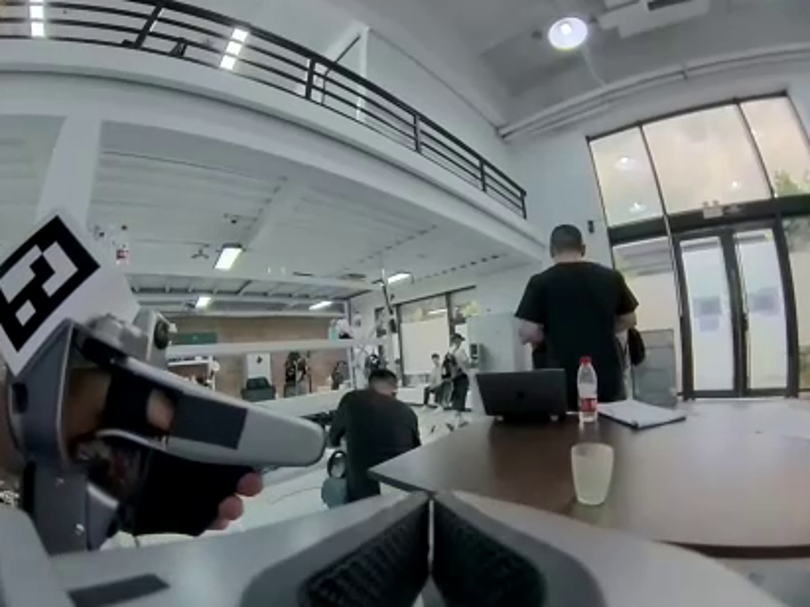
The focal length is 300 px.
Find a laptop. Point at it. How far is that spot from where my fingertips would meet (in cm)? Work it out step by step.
Where the fingertips would meet: at (416, 481), depth ≈ 10.7 cm
Laptop: at (517, 397), depth ≈ 98.2 cm
Ahead = object depth - fingertip depth = 98.2 - 10.7 = 87.5 cm
Right of the fingertips ≈ 28.7 cm
Down from the fingertips ≈ 13.4 cm
Total distance = √(ahead² + right² + down²) = √(87.5² + 28.7² + 13.4²) = 93.1 cm
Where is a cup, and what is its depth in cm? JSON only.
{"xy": [592, 460], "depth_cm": 46.4}
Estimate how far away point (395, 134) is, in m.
2.626
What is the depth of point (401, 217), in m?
3.151
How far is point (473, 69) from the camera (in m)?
3.531
